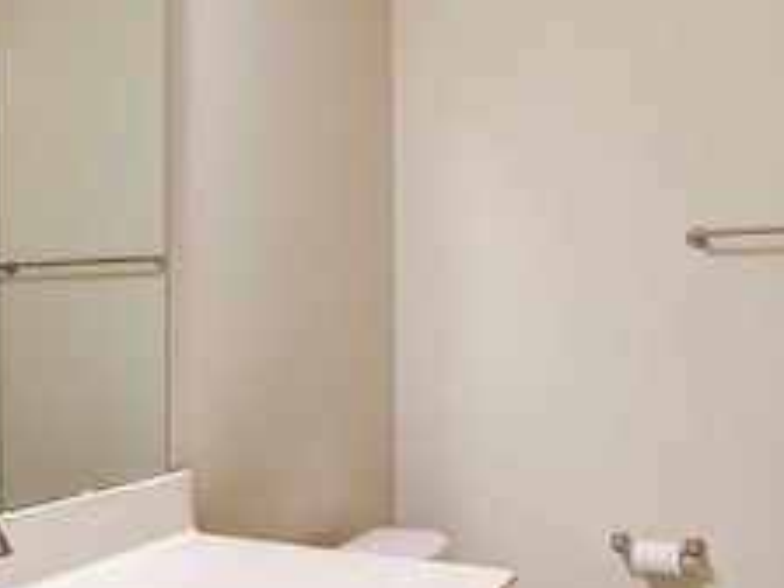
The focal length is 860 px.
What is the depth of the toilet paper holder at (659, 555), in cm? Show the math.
Endpoints: (611, 549), (708, 556)
Actual size ≈ 21.2 cm
Size in the image = √((708 - 611)² + (556 - 549)²) = 97 px
Distance from the camera = focal length · actual size / size in the image = 860 · 21.2 / 97 = 188.0 cm
